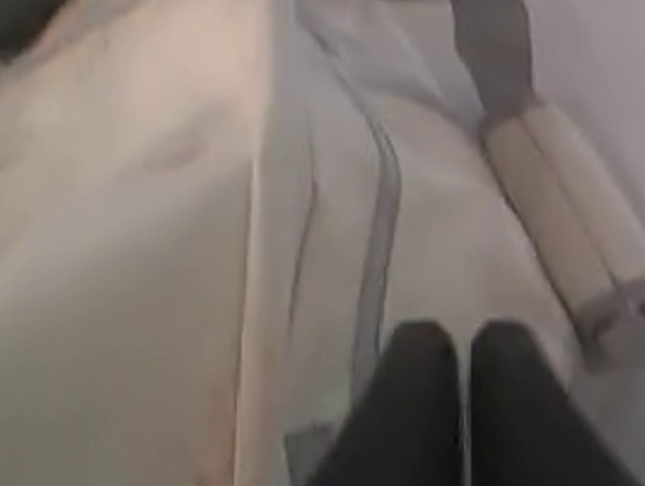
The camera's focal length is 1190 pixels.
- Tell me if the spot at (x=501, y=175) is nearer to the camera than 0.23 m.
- Nope
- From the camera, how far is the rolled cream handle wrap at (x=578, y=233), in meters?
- 0.428 m
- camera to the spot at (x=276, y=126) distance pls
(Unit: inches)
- 14.2 in
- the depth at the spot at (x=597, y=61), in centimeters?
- 53.0 cm
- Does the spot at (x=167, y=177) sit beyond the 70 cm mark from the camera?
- Nope
